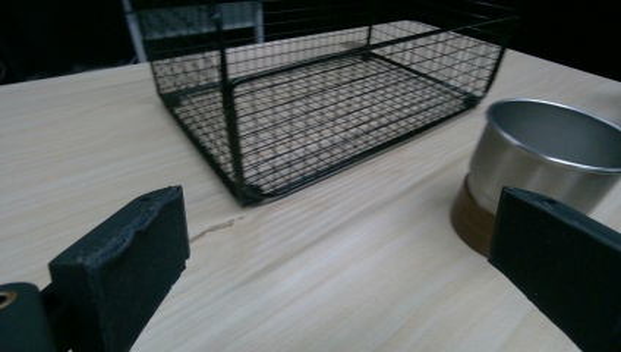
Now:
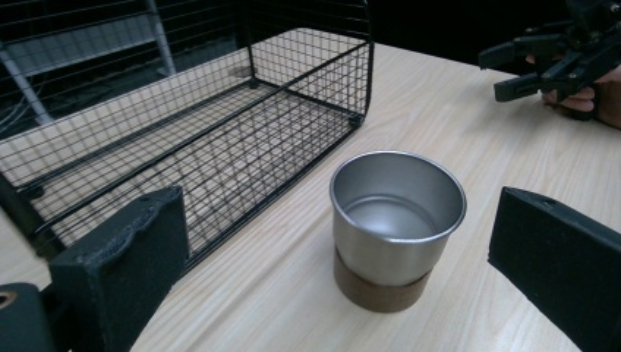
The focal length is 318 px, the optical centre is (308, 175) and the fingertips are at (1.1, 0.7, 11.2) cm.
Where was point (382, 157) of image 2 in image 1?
[537, 107]
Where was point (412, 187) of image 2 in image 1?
[567, 140]
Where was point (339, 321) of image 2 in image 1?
[456, 259]
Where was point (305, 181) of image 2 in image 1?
[418, 140]
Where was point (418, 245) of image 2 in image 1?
[579, 173]
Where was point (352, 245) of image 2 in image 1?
[502, 172]
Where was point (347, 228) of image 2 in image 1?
[505, 151]
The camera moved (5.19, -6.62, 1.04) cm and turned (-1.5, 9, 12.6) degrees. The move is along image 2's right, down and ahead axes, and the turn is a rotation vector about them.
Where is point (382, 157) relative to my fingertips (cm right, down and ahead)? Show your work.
Same point in image 1: (537, 107)
Lens distortion: small
With the camera's turn undone = (537, 107) rotated by (1.5, -9, -12.6) degrees = (451, 65)
Disparity in y = 65 − 157 = -92 px
Pixels from centre = 65 − 175 = -110 px
Depth = (focal length × move down − pixels from centre × move ahead) ÷ disparity = (318 × (-6.62) − (-110) × 1.04) ÷ (-92) = (-2105.16 − (-114.4)) ÷ (-92) = -1990.76 ÷ (-92) = 21.6 cm
Right of the camera = (x − centre x) × depth ÷ focal length = (382 − 308) × 21.6 ÷ 318 = 5.0 cm
Down from the camera = (y − centre y) × depth ÷ focal length = (157 − 175) × 21.6 ÷ 318 = -1.2 cm
Offset = (right, down, depth) − fingertips = (5.0, -1.2, 21.6) − (1.1, 0.7, 11.2) = (3.9, -1.9, 10.4) cm
Between the fingers? no
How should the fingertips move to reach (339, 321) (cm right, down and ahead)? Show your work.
Same point in image 1: (456, 259)
Lens distortion: small
With the camera's turn undone = (456, 259) rotated by (1.5, -9, -12.6) degrees = (411, 219)
Disparity in y = 219 − 321 = -102 px
Pixels from centre = 219 − 175 = 44 px
Depth = (focal length × move down − pixels from centre × move ahead) ÷ disparity = (318 × (-6.62) − 44 × 1.04) ÷ (-102) = (-2105.16 − 45.76) ÷ (-102) = -2150.92 ÷ (-102) = 21.1 cm
Right of the camera = (x − centre x) × depth ÷ focal length = (339 − 308) × 21.1 ÷ 318 = 2.1 cm
Down from the camera = (y − centre y) × depth ÷ focal length = (321 − 175) × 21.1 ÷ 318 = 9.7 cm
Offset = (right, down, depth) − fingertips = (2.1, 9.7, 21.1) − (1.1, 0.7, 11.2) = (1.0, 9.0, 9.9) cm
Between the fingers? no
